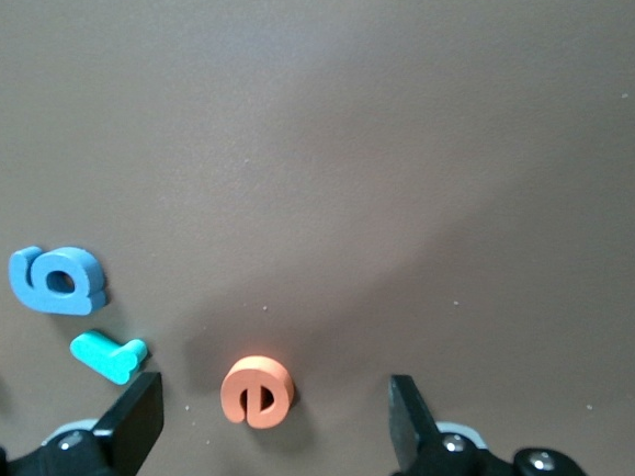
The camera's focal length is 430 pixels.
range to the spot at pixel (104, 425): 0.12 m
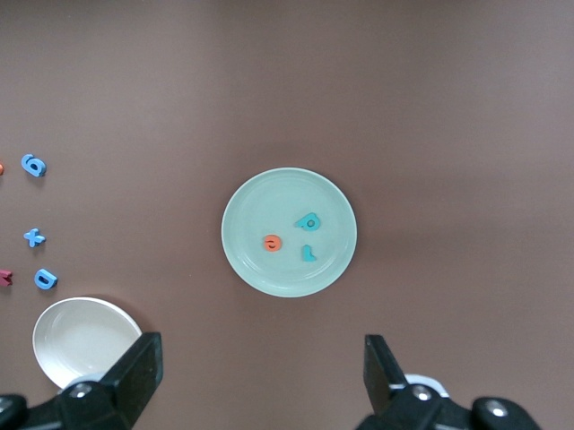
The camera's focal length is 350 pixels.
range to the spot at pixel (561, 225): 0.51 m
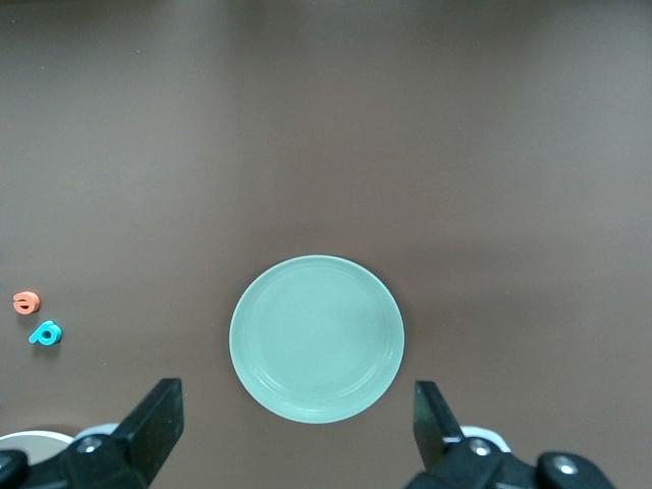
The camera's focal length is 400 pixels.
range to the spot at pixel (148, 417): 0.12 m
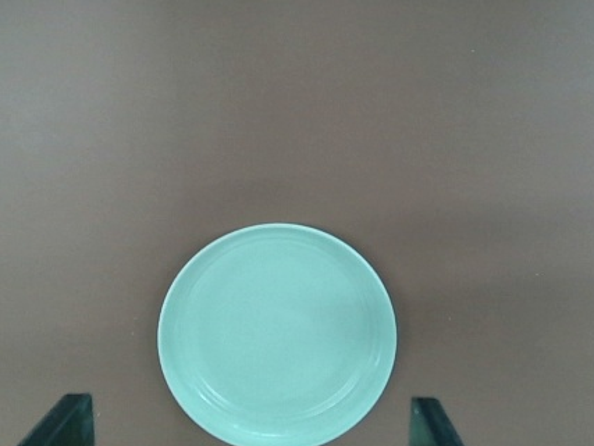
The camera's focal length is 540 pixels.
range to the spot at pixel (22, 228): 0.46 m
